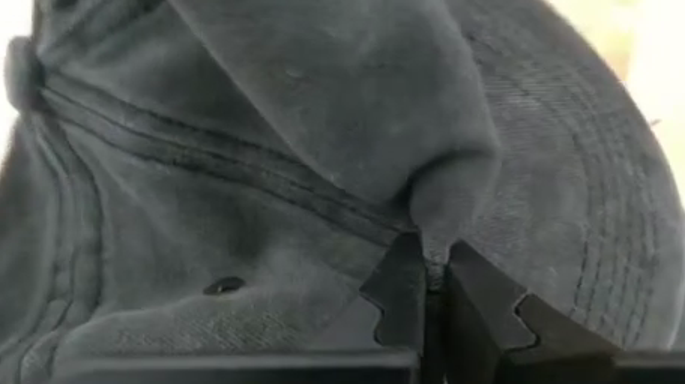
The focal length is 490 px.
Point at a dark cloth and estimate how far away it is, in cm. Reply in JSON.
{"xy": [302, 89], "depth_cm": 11.6}
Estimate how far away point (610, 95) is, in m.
0.128
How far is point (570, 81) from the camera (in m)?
0.127
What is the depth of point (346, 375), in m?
0.035
